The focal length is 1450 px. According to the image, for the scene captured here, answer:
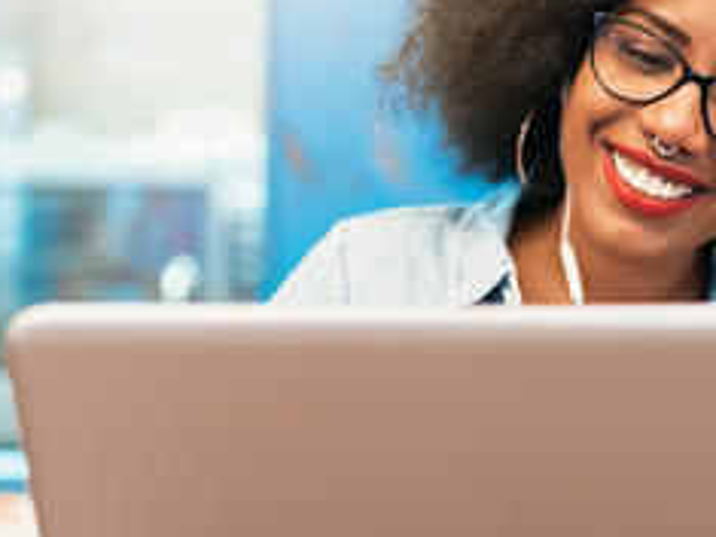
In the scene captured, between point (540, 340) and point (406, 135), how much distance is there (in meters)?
2.10

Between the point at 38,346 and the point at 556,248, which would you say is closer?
the point at 38,346

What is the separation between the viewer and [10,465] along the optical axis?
3.13m

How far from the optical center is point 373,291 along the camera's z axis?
1508 millimetres

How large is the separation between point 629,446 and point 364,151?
6.97 ft

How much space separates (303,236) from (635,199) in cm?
145

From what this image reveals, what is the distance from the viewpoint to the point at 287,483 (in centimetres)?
66

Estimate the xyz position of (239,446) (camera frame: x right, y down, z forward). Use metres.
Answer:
(-0.05, 0.08, 0.65)

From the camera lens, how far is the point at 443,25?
1.59 m

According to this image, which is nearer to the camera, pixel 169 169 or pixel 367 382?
pixel 367 382

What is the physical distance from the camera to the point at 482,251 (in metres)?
1.50

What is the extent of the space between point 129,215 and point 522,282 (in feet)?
12.5

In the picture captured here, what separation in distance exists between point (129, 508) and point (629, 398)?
0.75 ft

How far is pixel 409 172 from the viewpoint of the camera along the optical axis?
2739 millimetres

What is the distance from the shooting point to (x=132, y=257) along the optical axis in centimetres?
527

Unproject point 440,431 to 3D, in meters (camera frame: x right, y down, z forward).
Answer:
(0.04, 0.07, 0.64)

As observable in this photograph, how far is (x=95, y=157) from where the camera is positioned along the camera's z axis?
212 inches

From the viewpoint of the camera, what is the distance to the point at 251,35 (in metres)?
5.79

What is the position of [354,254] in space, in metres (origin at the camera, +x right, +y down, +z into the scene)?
(0.00, -0.01, 1.53)

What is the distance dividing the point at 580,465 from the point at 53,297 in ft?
15.5

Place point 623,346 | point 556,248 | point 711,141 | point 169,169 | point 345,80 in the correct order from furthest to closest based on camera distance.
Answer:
1. point 169,169
2. point 345,80
3. point 556,248
4. point 711,141
5. point 623,346

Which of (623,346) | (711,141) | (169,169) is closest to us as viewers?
(623,346)

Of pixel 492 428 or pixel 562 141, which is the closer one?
pixel 492 428
